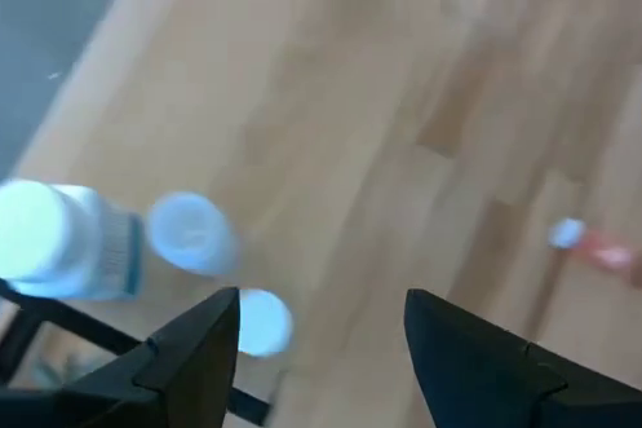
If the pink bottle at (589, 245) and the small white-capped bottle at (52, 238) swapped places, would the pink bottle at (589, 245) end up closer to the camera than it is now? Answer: yes
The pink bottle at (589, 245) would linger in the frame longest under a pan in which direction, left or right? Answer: right
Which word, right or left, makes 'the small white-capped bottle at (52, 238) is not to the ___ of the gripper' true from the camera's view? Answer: right
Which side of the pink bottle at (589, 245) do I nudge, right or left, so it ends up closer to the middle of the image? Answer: right
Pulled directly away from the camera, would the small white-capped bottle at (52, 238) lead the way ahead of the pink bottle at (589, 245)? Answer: no
